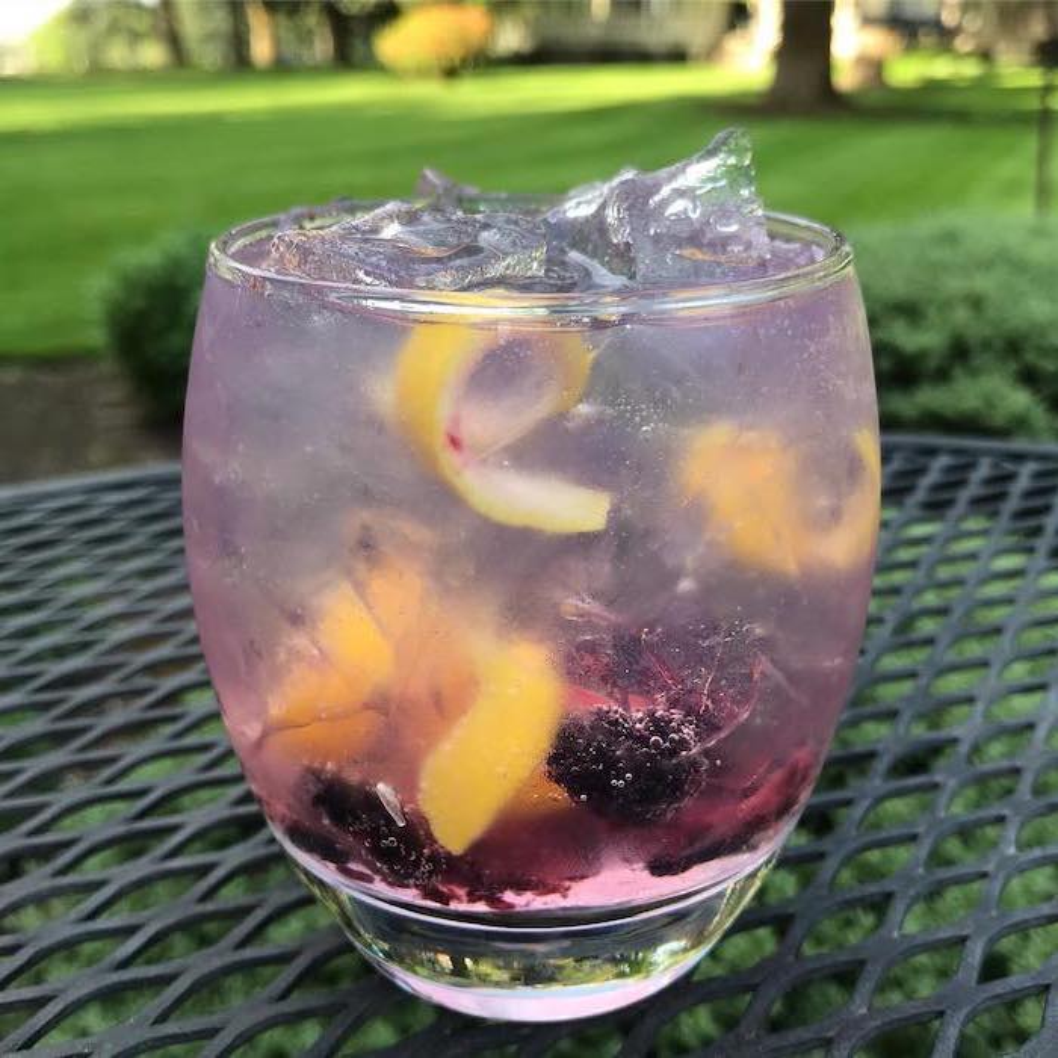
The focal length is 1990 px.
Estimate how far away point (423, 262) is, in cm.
25.7
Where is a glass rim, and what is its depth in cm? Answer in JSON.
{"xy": [543, 300], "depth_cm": 23.6}
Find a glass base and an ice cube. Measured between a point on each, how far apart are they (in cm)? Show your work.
Glass base: at (537, 951), depth ≈ 26.6 cm
Ice cube: at (419, 250), depth ≈ 26.0 cm
Difference across the image ≈ 9.4 cm
Depth difference = 26.6 - 26.0 = 0.6 cm
Total distance = √(difference across the image² + depth difference²) = √(9.4² + 0.6²) = 9.4 cm
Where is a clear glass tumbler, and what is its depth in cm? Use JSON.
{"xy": [529, 600], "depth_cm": 24.4}
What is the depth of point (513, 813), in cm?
25.3
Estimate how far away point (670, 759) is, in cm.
25.4
